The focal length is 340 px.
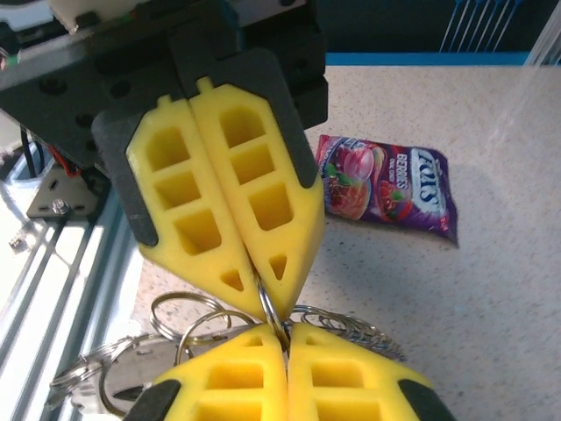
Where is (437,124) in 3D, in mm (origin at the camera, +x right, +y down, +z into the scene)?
(223, -129, 488)

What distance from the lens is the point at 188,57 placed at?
0.304 ft

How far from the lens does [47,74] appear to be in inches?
3.61

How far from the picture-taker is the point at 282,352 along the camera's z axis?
7.5 cm

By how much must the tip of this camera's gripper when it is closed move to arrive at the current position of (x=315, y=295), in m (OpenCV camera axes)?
(0.028, 0.037, 0.210)

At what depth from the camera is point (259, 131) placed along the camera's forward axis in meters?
0.095

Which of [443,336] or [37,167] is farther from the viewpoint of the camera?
[37,167]

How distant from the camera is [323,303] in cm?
29.8

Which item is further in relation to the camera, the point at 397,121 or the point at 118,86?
the point at 397,121

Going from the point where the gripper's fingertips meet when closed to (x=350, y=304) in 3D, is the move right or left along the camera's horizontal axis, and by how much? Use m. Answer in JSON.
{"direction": "right", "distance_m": 0.058}

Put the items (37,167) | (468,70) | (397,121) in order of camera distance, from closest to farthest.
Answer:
1. (37,167)
2. (397,121)
3. (468,70)

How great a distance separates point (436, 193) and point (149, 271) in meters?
0.293

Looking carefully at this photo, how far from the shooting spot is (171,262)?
0.291ft

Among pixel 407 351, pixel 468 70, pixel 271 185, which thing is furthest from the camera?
pixel 468 70

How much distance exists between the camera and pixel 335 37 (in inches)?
25.00

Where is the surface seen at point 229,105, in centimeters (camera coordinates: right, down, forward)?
(-1.4, -2.9, 9.1)

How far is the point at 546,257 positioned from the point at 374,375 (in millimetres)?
367

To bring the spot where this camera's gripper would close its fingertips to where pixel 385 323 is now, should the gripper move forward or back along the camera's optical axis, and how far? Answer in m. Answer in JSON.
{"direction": "forward", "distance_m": 0.194}

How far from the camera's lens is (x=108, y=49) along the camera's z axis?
0.093 meters

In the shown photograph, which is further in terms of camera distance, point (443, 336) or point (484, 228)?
point (484, 228)

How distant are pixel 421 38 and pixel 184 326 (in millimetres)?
660

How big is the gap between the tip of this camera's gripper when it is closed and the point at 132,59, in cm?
9.1

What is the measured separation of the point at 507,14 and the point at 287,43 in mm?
719

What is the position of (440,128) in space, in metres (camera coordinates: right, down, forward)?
(0.223, -0.120, 0.479)

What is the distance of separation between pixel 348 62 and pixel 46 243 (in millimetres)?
544

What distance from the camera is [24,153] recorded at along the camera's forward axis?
0.415 meters

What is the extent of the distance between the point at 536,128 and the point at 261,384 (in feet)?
1.909
